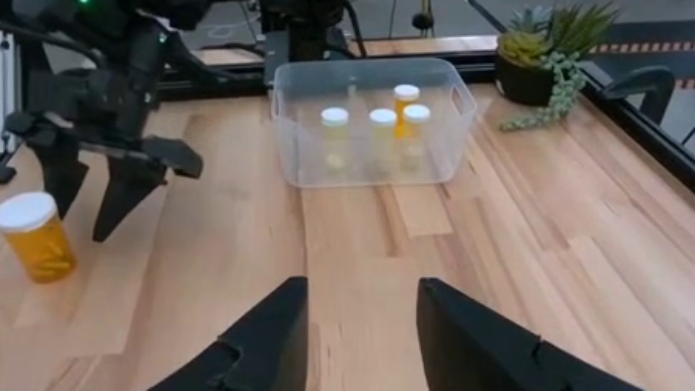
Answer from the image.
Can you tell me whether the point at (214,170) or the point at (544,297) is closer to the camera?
The point at (544,297)
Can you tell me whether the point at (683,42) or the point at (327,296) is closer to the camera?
The point at (327,296)
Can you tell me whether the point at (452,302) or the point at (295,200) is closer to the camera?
The point at (452,302)
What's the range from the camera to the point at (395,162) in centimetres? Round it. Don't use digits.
Fifty-one centimetres
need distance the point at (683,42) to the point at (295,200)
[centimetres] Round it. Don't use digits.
Three hundred fifty-six centimetres
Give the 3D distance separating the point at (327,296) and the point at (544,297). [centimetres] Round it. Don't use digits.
Seventeen centimetres
